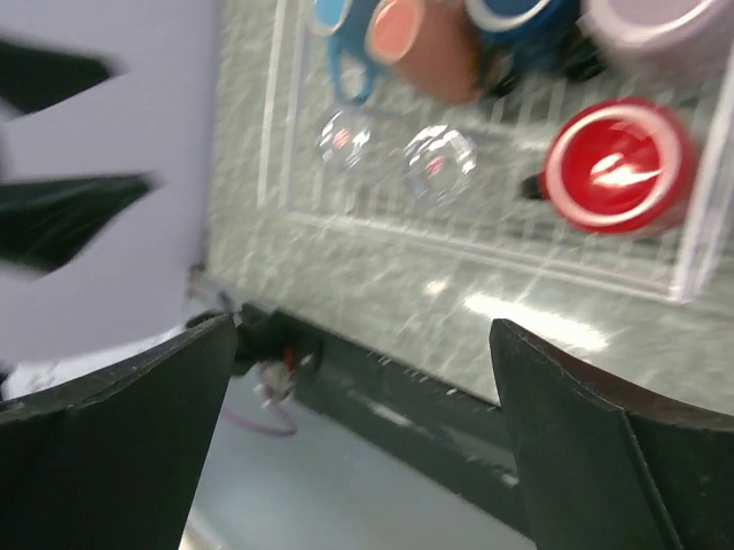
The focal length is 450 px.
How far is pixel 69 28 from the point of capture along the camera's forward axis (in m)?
0.659

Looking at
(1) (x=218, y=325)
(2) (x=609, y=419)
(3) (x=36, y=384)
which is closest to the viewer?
(2) (x=609, y=419)

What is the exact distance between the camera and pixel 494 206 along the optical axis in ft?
1.504

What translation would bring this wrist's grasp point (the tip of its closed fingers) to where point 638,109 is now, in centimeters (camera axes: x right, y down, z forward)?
(15.9, -11.4, 11.3)

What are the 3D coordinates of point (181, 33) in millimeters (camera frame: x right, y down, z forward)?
(-337, -415, 775)

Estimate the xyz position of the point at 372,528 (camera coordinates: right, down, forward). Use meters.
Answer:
(-0.005, 0.341, 0.595)

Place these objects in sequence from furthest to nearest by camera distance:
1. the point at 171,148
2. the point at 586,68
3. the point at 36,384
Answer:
1. the point at 171,148
2. the point at 36,384
3. the point at 586,68

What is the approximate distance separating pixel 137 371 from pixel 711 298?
40.0 centimetres

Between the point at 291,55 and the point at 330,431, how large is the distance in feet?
1.804

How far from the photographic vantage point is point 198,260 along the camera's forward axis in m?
0.895

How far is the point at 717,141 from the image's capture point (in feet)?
1.091

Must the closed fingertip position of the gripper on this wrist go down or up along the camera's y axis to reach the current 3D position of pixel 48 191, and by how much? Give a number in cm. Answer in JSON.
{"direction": "up", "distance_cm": 6.1}

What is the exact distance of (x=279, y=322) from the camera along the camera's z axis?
0.694 meters

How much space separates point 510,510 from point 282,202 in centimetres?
50.5

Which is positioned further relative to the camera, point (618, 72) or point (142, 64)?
point (142, 64)

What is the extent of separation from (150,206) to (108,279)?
0.145 metres

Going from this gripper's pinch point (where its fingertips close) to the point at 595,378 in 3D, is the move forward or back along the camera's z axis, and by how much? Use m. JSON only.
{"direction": "back", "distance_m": 0.057}

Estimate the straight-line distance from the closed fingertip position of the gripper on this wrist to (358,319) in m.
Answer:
0.451

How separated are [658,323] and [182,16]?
0.847 m

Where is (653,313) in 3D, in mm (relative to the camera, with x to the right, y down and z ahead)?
(232, 34, 374)

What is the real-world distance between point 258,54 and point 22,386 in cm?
55.9

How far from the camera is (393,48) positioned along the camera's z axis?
1.155 ft

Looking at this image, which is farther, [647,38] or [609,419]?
[647,38]

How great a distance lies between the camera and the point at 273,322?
0.693 metres

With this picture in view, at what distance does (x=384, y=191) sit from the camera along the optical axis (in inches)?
21.95

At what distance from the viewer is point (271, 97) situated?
0.697 m

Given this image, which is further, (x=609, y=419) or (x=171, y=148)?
(x=171, y=148)
